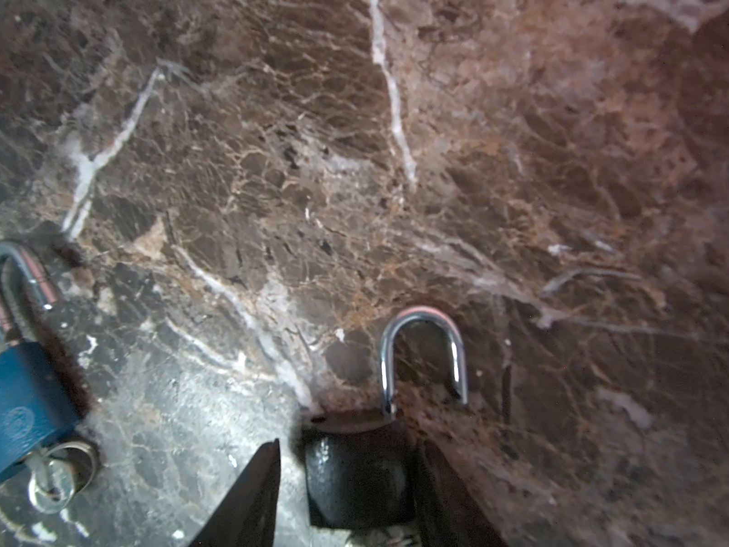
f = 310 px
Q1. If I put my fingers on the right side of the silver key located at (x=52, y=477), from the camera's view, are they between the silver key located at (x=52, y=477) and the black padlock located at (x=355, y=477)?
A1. yes

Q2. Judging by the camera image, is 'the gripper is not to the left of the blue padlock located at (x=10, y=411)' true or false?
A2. true

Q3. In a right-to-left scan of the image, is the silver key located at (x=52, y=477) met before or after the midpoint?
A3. after

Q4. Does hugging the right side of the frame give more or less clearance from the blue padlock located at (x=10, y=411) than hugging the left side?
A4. more

